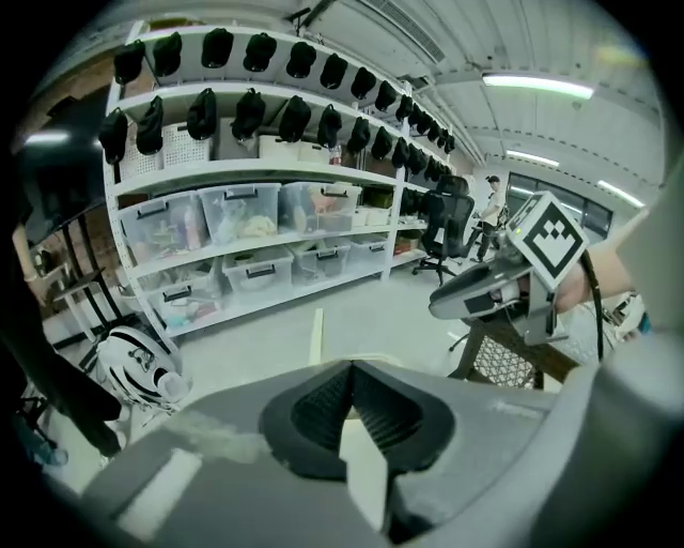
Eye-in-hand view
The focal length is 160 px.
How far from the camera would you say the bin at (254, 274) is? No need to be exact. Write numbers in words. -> Eight hundred sixty-two millimetres.
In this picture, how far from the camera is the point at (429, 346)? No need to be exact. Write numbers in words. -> One thousand three millimetres.
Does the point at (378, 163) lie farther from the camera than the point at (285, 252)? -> Yes.
